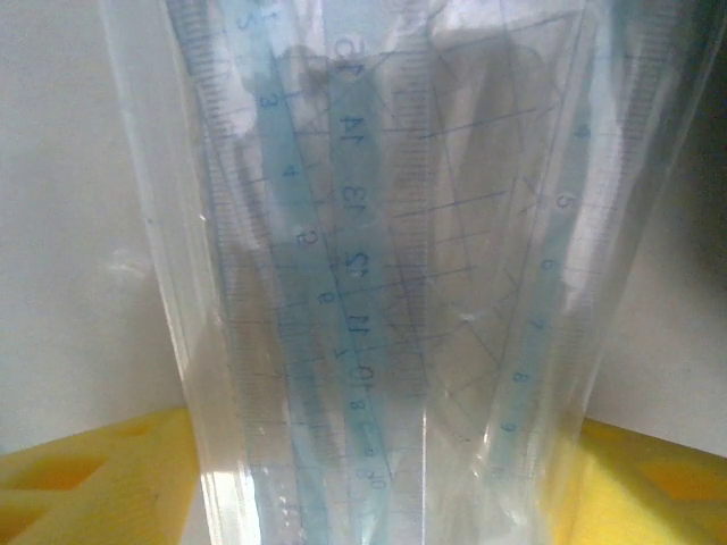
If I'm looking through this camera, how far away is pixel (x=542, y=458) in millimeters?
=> 89 mm
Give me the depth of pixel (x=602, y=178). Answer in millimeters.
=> 71 mm
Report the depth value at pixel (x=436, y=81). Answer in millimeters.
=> 64 mm
